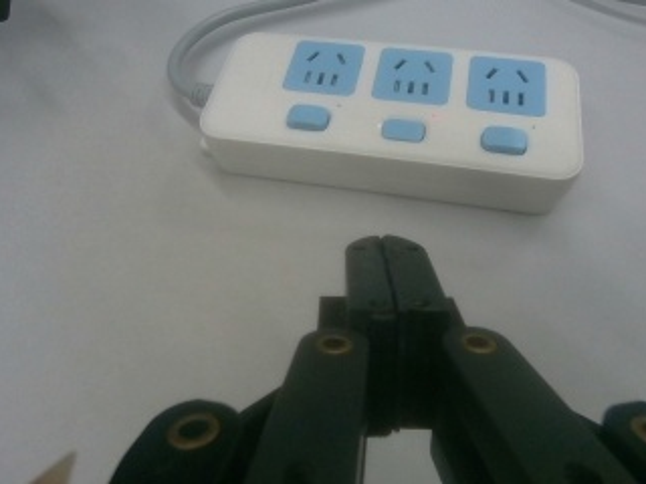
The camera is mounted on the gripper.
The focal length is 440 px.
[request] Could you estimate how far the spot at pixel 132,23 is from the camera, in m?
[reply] The spot at pixel 132,23 sits about 0.282 m away.
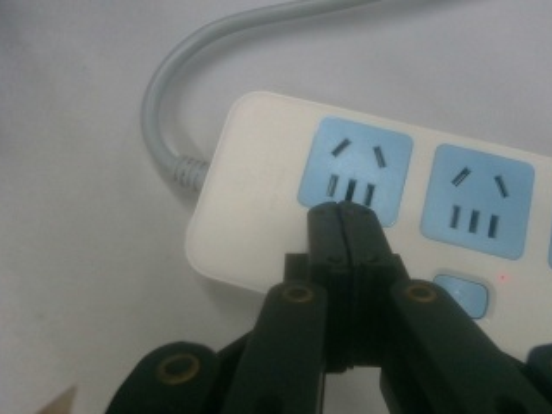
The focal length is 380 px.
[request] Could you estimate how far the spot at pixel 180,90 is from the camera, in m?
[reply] The spot at pixel 180,90 sits about 0.175 m away.
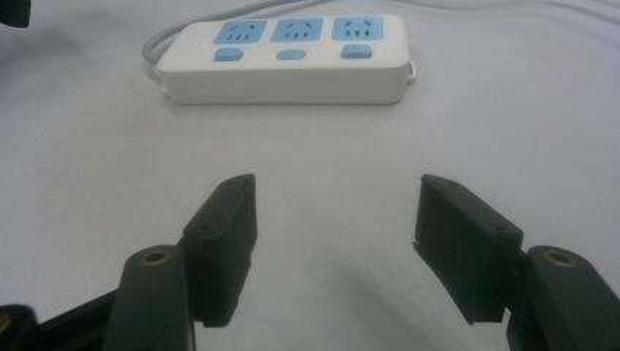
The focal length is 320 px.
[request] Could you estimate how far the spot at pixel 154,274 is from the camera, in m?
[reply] The spot at pixel 154,274 sits about 0.061 m away.
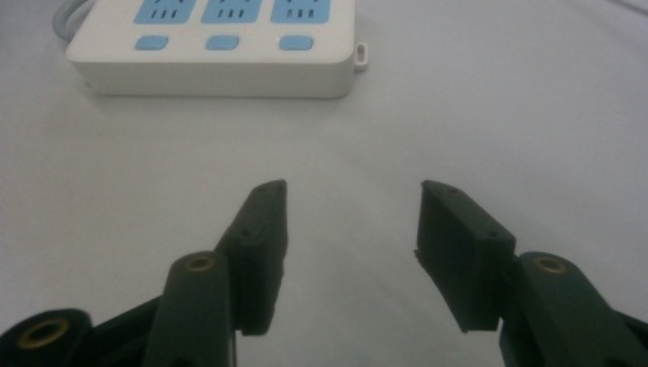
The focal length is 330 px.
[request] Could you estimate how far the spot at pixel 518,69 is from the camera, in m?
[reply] The spot at pixel 518,69 sits about 0.209 m away.
